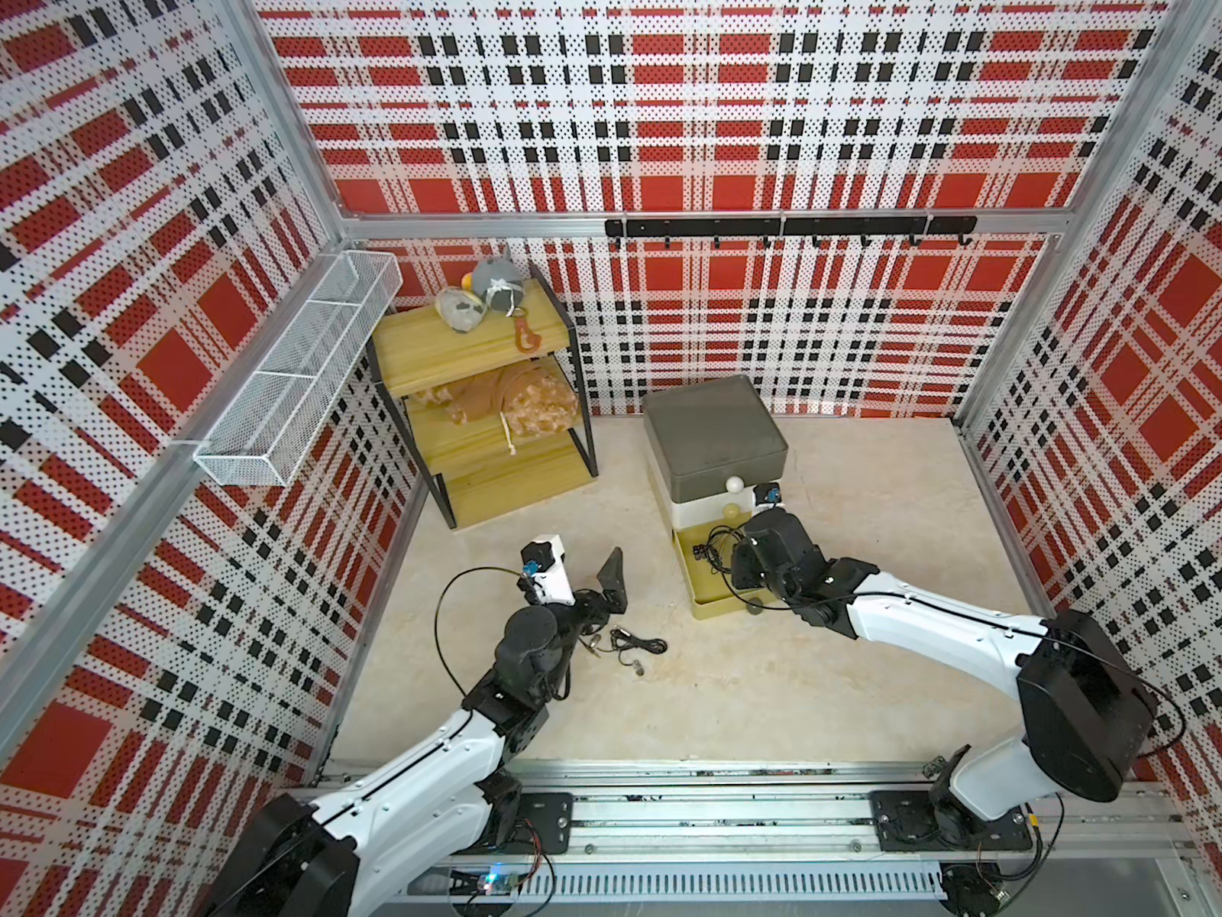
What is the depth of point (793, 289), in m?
1.042
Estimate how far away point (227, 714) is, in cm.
70.1
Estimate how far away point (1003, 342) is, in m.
1.095
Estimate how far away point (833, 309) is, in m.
1.080
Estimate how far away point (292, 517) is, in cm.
81.7
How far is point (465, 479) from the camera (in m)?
1.123
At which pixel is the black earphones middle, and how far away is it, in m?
(621, 639), 0.910 m
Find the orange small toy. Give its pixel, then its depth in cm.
(528, 341), 87.2 cm
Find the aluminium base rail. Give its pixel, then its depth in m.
(677, 835), 0.745 m
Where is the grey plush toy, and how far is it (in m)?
(499, 280), 0.873 m
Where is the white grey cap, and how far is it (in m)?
(462, 308), 0.849 m
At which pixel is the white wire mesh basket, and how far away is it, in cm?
(264, 433), 70.1 cm
